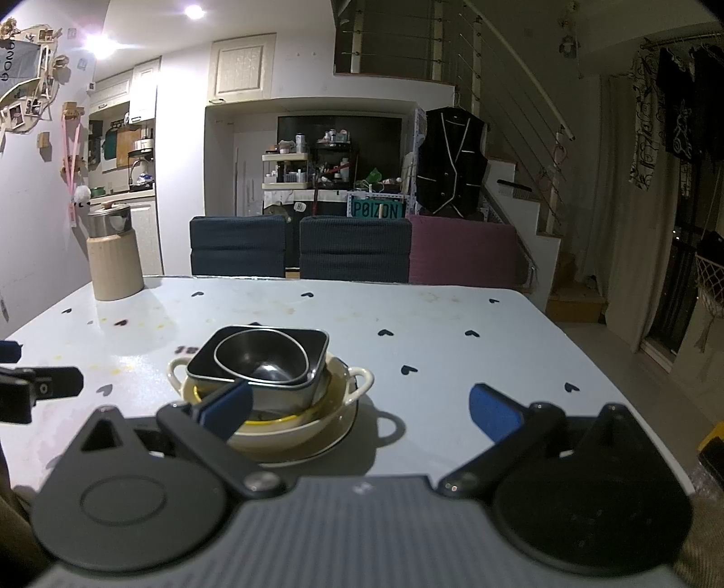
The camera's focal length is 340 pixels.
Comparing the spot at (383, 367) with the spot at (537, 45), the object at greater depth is the spot at (537, 45).
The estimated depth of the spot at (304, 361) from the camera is 0.3 meters.
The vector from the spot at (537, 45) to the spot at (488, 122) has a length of 1.0 meters.
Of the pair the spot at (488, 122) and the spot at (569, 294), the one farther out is the spot at (569, 294).
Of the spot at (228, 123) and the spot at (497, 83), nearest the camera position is the spot at (497, 83).
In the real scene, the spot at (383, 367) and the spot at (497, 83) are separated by 2.2 meters, point to point.
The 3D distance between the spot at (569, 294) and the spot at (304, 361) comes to 2.8 meters.
